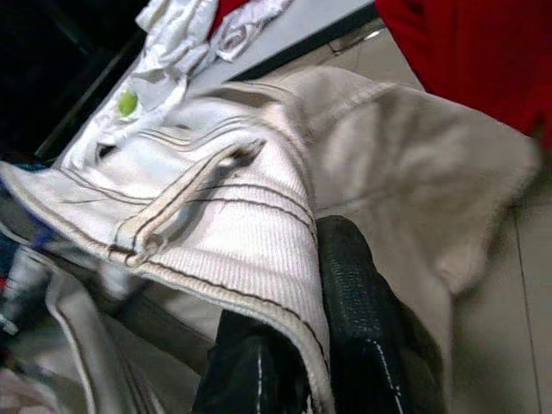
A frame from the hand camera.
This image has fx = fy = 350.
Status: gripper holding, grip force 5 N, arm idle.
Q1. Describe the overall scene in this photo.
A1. A black gripper is holding a piece of pale, off-white fabric with dark stitching, seen close up. More cloth lies around it, including white fabric on a light surface and something red at the upper right. A tiled floor shows in the background, and parts of the image are blurry.

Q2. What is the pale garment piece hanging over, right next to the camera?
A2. The black gripper fingers

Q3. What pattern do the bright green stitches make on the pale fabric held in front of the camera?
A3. The stitching is dark, not green; it runs in lines.

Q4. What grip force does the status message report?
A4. 5 N

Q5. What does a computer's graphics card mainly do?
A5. It processes and produces the images shown on the screen.

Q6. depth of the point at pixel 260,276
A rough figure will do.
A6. 6 centimeters.

